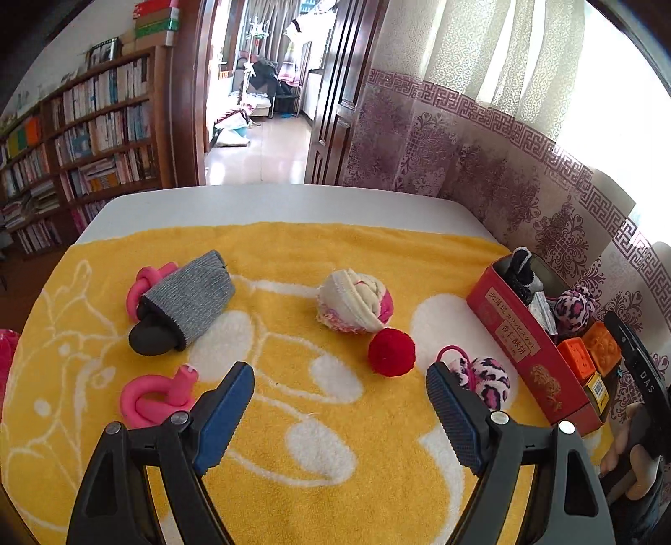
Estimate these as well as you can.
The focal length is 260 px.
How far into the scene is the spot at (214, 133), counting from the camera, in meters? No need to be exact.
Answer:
2.23 m.
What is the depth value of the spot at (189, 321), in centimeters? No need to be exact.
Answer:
18 cm.
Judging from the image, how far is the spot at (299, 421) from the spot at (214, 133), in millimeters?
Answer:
3129 mm.
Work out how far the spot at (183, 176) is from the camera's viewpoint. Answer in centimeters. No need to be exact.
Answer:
125 cm.
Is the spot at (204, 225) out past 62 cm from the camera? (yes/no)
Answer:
No.
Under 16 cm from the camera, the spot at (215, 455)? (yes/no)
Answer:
Yes.
